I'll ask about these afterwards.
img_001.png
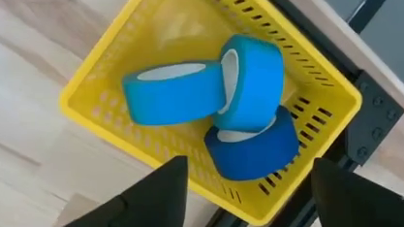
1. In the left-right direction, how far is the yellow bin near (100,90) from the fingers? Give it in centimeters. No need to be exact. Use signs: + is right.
-9
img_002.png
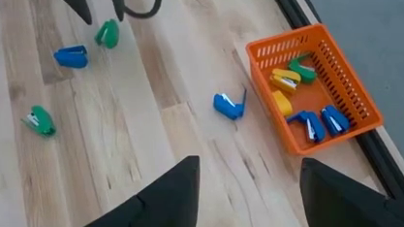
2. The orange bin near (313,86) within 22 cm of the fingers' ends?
no
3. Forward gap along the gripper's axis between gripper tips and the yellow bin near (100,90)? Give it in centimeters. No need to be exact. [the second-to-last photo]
9
